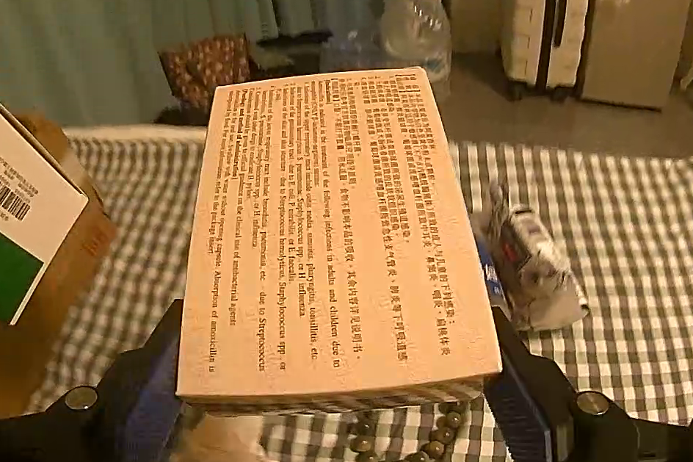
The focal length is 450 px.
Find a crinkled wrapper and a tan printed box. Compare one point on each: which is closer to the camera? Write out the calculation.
Crinkled wrapper: pixel (537, 278), depth: about 27.4 cm
Tan printed box: pixel (331, 240), depth: about 11.3 cm
Compare the depths: 11.3 < 27.4
Closer: tan printed box
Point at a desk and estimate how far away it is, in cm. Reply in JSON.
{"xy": [669, 254], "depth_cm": 32.6}
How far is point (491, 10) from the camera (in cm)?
175.2
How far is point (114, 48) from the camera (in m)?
1.180
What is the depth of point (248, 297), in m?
0.105
